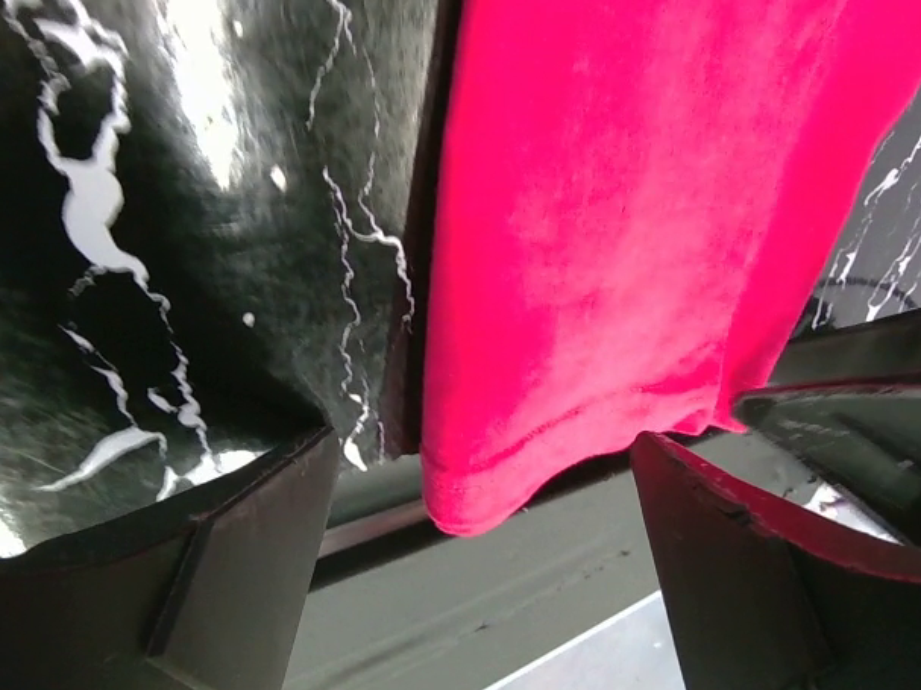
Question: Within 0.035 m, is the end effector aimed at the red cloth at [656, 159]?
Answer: No.

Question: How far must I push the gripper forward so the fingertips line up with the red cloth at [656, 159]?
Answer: 2.3 in.

